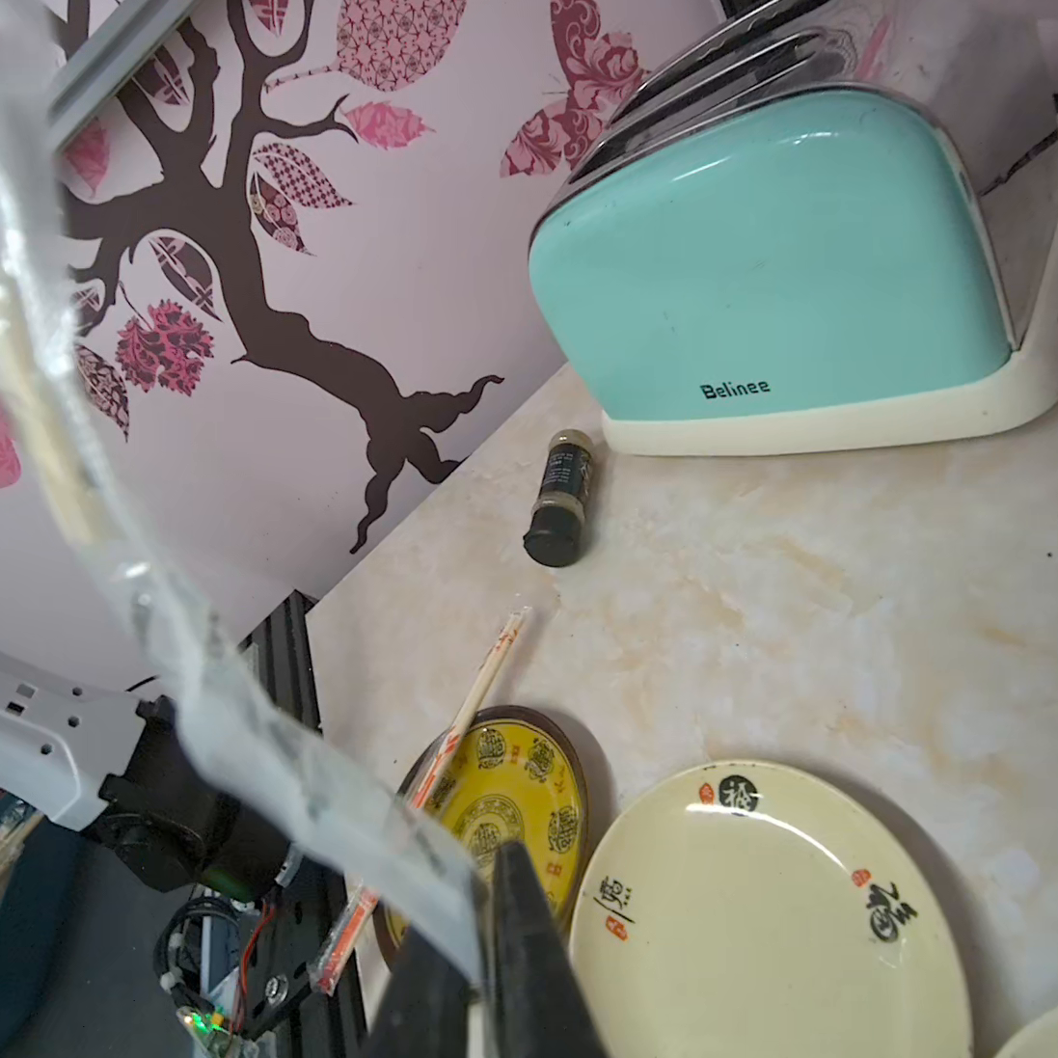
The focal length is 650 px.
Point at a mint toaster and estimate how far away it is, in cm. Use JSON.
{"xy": [780, 281], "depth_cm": 33.2}
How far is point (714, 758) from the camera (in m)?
0.332
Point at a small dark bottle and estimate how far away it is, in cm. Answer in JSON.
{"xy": [561, 494], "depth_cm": 49.2}
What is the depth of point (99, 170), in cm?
54.6
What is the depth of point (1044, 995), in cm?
21.5
